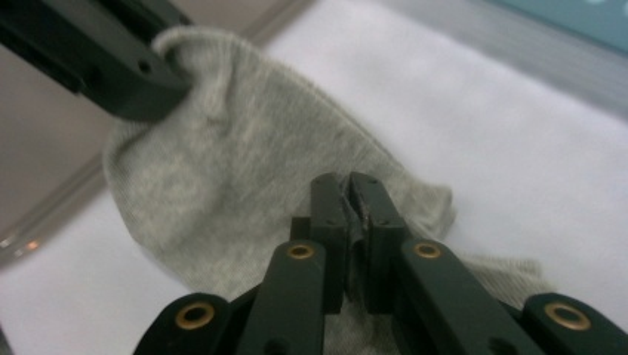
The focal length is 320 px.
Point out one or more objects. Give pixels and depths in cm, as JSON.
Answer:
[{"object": "grey sock", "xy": [222, 193], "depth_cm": 9.6}]

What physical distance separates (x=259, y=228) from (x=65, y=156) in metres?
0.11

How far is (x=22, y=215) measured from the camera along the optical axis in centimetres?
13.5

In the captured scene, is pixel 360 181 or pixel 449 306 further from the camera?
pixel 360 181

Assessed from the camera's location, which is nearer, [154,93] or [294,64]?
[154,93]

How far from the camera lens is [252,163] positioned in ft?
0.31

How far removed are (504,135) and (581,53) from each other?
0.06 metres

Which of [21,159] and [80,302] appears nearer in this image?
[80,302]

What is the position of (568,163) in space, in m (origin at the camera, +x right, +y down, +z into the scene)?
(0.097, -0.005, 0.122)

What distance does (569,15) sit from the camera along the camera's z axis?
139 millimetres

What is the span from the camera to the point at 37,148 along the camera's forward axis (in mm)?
149

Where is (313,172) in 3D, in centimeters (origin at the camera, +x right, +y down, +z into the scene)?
(0.0, -0.2, 9.8)

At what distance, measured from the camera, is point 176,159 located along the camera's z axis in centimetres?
9.1

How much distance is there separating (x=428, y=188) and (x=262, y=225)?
0.182ft

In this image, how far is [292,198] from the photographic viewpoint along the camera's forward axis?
98 millimetres

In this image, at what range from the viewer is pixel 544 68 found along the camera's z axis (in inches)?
5.52

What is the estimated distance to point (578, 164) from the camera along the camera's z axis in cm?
12.1

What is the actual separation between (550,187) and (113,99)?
0.14 metres
